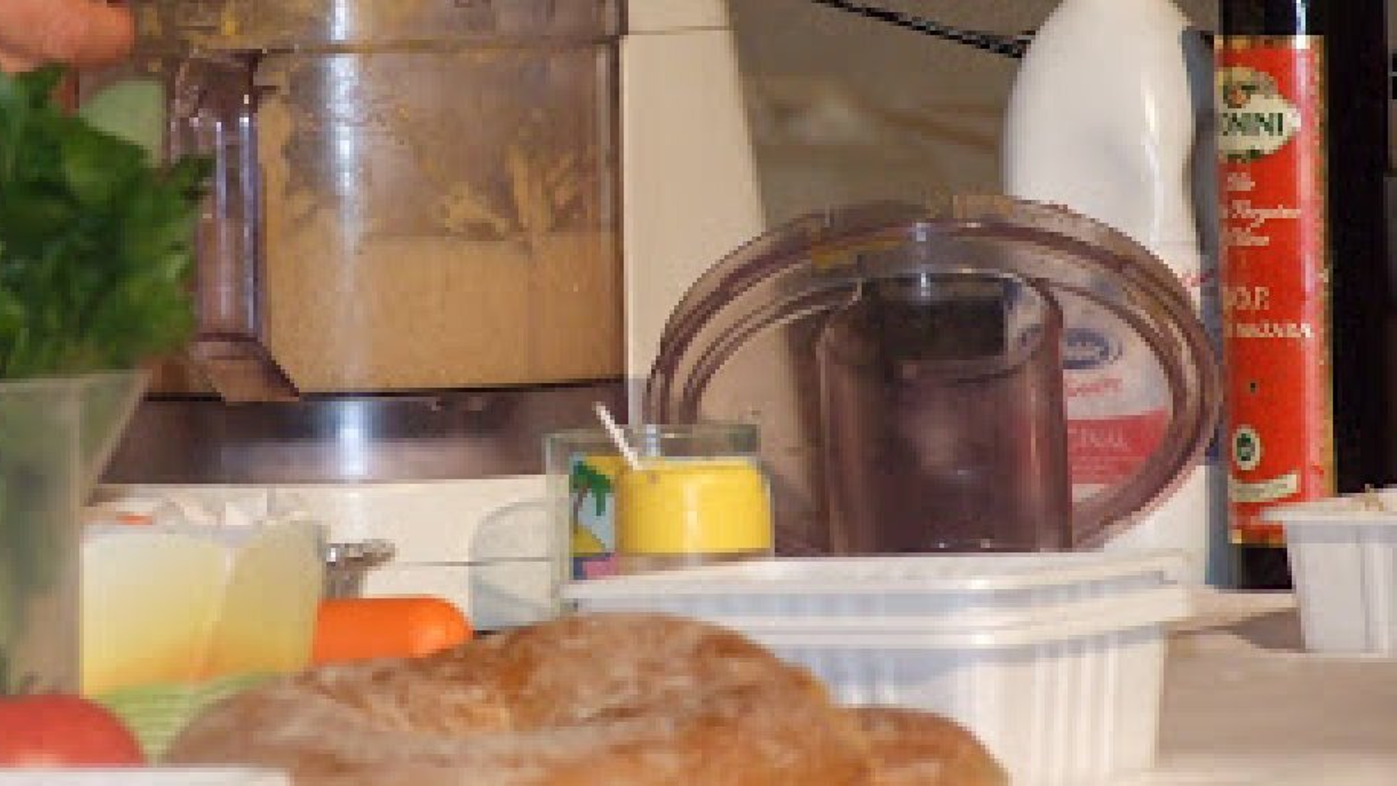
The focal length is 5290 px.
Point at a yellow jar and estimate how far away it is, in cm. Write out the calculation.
Location: (691, 512)
Edge pixels: (616, 518), (769, 504)
Span in pixels = √((769 − 616)² + (518 − 504)²) = 154 px
True span ≈ 5.2 cm
Depth = focal length × true span ÷ span in pixels = 5290 × 5.2 ÷ 154 = 178.6 cm
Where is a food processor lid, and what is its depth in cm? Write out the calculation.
Location: (979, 234)
Edge pixels: (662, 338), (1211, 344)
Span in pixels = √((1211 − 662)² + (344 − 338)²) = 549 px
True span ≈ 20.6 cm
Depth = focal length × true span ÷ span in pixels = 5290 × 20.6 ÷ 549 = 198.5 cm
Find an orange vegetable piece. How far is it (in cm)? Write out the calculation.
Location: (388, 628)
Edge pixels: (317, 632), (467, 621)
Span in pixels = √((467 − 317)² + (632 − 621)²) = 150 px
True span ≈ 4.8 cm
Depth = focal length × true span ÷ span in pixels = 5290 × 4.8 ÷ 150 = 169.3 cm
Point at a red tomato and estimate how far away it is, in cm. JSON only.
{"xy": [8, 734], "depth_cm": 135.4}
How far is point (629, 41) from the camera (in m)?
2.109
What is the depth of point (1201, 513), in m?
2.089
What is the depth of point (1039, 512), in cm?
194.2
